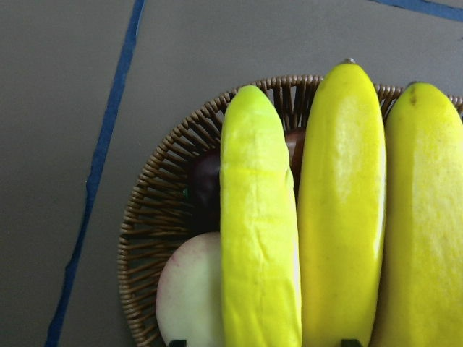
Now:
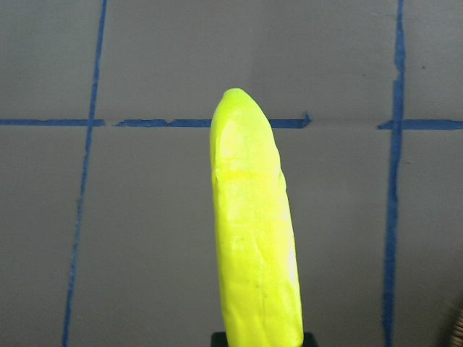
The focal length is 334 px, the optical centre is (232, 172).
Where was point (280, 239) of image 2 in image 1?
moved
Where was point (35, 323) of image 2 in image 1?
out of view
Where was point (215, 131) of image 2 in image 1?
moved
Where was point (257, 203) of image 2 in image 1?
moved
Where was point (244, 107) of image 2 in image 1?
moved
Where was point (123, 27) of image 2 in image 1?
out of view
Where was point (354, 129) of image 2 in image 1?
out of view
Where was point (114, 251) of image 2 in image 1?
out of view
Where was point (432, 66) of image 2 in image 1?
out of view
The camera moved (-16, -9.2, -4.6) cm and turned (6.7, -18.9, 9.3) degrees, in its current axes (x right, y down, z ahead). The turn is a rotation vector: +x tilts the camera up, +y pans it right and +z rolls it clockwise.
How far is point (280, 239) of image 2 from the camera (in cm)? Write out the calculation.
In image 1: it moved, so can't triangulate
Depth by eye ≈ 13.1 cm
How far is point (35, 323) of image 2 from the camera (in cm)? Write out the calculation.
In image 1: out of view, so can't triangulate
Depth by eye ≈ 48.2 cm
